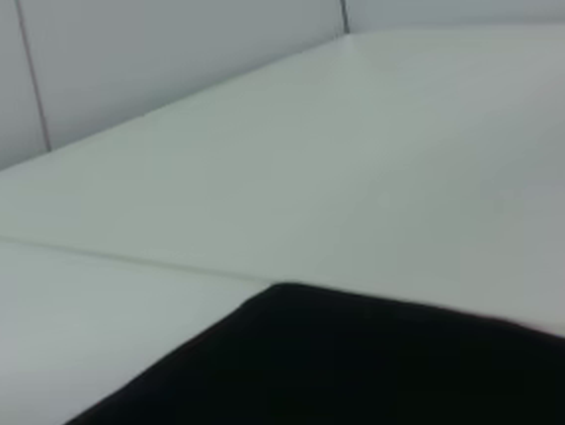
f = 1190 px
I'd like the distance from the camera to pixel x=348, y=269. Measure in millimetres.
611 mm
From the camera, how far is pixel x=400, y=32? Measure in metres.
1.237 m
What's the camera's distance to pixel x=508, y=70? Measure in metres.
0.997 m
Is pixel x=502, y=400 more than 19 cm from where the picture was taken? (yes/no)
yes
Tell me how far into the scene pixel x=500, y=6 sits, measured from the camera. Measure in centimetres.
117.0 cm
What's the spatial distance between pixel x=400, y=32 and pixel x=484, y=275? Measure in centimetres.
69.5 cm
